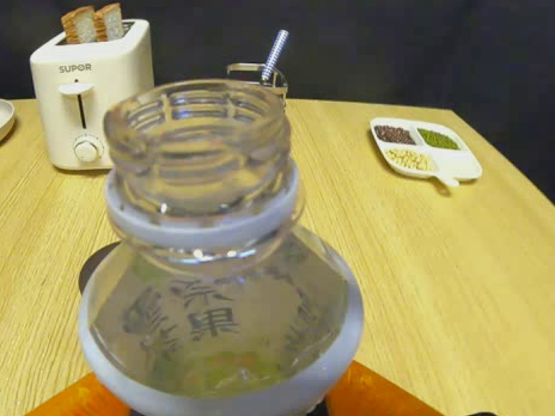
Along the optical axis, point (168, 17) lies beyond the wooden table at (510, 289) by 20 cm.
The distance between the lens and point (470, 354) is 27 cm.
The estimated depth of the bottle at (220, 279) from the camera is 7 cm.
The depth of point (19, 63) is 56 cm.
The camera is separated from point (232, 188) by 7 cm.
